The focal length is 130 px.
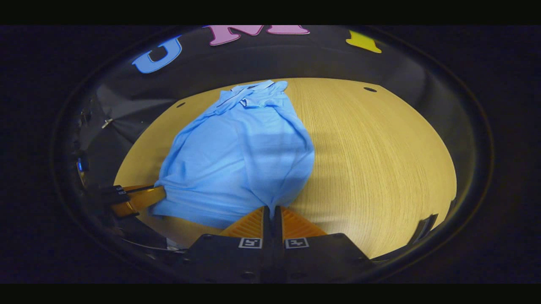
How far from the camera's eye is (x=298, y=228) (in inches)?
3.72

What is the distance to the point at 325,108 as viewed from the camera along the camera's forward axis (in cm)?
27.0

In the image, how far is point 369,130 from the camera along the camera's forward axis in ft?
0.69

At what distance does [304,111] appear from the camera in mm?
271

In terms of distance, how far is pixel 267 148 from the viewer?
219mm

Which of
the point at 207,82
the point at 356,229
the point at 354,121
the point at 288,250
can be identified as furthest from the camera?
the point at 207,82

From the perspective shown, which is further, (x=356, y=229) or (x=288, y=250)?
(x=356, y=229)

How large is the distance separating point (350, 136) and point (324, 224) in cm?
18.8

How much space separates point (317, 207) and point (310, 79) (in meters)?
0.57

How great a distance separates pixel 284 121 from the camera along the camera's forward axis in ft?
0.85

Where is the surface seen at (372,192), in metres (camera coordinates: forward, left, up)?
(0.140, -0.156, -0.053)

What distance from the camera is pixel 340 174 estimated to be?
0.17m

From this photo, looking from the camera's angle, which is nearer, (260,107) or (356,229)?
(356,229)

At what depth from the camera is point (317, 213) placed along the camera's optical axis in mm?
145

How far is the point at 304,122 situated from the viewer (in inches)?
9.76

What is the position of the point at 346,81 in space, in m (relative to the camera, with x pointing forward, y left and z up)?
(0.403, -0.378, 0.460)

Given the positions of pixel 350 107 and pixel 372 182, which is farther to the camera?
pixel 350 107

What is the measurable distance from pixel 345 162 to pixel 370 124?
0.17 meters

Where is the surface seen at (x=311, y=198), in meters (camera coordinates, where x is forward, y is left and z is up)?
(0.159, -0.055, -0.055)

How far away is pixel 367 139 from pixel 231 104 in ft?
1.21

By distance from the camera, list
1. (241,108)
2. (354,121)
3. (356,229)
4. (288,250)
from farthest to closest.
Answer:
(241,108), (354,121), (356,229), (288,250)

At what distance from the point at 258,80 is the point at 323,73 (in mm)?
327

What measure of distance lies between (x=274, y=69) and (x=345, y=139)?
1.632 ft
